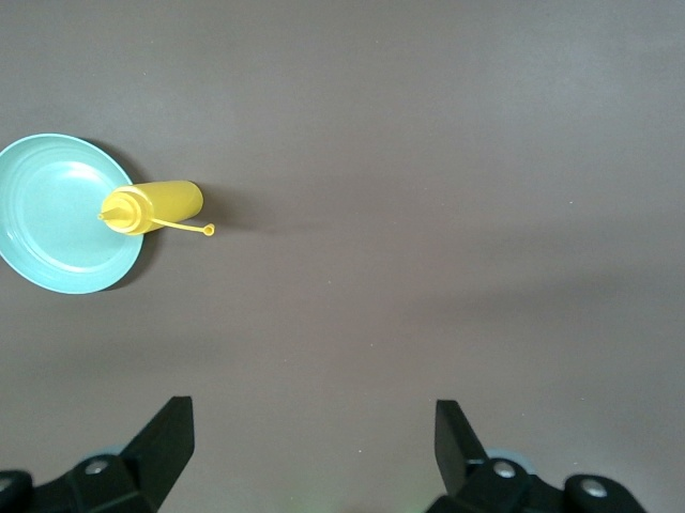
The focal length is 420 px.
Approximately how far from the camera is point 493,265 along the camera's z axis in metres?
0.539

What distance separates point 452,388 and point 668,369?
0.300 meters

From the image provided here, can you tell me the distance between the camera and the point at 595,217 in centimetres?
52.2

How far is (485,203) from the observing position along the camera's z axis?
1.707 ft

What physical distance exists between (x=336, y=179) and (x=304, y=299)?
0.164 metres

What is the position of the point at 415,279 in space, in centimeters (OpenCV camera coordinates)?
(9.2, 2.7, 54.4)

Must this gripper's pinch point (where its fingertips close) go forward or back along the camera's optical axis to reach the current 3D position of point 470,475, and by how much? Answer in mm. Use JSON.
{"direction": "back", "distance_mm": 54}

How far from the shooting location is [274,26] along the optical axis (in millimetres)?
476

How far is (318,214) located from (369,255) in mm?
85

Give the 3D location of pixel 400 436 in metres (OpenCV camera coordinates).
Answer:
(0.081, 0.259, 0.600)

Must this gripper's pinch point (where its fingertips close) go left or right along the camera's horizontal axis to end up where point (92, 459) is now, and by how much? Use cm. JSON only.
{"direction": "left", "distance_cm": 5.5}

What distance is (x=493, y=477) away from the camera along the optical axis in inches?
3.97

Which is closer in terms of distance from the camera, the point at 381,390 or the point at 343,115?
the point at 343,115

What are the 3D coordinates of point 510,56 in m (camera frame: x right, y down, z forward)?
(0.193, -0.237, 0.481)

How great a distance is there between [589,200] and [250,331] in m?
0.471

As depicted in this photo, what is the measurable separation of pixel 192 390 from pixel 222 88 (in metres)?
0.410

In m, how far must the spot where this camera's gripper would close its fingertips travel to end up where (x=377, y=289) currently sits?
0.388

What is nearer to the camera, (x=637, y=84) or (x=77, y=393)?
(x=637, y=84)

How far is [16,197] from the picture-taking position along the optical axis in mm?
517

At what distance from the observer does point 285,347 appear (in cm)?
57.0

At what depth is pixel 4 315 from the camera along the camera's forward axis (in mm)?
566

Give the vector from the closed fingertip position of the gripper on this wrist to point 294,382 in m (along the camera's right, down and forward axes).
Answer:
(-0.060, 0.114, 0.418)

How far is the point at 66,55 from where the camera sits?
48.7cm

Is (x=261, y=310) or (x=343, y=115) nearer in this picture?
(x=343, y=115)

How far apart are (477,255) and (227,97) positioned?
0.368 metres
